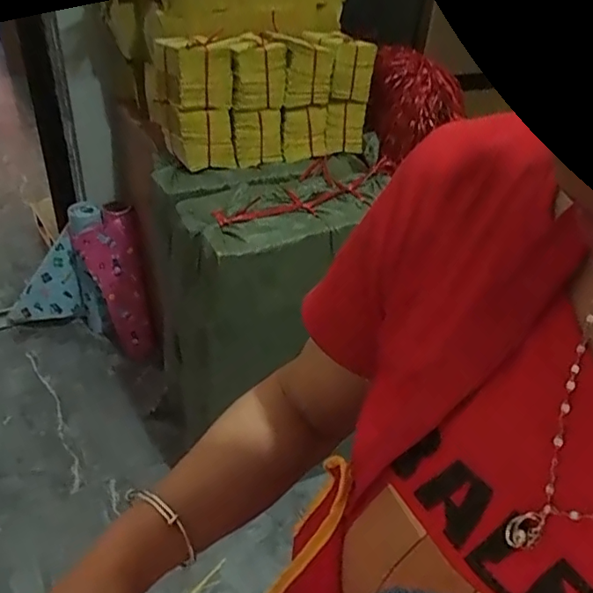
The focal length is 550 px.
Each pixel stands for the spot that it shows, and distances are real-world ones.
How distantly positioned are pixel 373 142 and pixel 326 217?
29.1cm

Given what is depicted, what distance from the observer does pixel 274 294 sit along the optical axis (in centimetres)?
111.3

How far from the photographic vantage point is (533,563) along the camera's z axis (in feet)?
0.596

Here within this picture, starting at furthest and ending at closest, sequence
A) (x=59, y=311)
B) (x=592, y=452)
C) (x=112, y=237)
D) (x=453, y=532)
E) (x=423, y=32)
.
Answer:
(x=59, y=311) → (x=112, y=237) → (x=423, y=32) → (x=453, y=532) → (x=592, y=452)

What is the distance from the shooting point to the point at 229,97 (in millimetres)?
1262

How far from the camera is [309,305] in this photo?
0.341 meters

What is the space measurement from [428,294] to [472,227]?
34 mm

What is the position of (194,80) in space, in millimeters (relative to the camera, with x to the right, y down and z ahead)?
(-225, -473, 1201)

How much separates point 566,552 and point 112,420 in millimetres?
1877

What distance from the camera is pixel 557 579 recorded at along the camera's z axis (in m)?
0.175

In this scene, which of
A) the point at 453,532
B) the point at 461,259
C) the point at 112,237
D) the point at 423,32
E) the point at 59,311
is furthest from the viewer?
the point at 59,311

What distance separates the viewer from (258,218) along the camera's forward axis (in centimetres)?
111.1

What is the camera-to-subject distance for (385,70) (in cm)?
150.1

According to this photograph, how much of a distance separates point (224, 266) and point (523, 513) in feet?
2.869

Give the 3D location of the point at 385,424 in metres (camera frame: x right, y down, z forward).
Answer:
(0.040, 0.057, 0.246)

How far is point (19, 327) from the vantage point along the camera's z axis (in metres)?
2.046

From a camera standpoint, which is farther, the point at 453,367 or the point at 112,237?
the point at 112,237

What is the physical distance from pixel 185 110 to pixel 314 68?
1.123 feet

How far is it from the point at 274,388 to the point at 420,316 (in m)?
0.186

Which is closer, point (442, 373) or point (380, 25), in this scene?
point (442, 373)

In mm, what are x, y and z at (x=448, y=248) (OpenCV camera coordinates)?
(66, -21, 239)

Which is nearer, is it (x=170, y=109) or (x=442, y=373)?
(x=442, y=373)

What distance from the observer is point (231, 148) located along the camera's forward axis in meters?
1.314
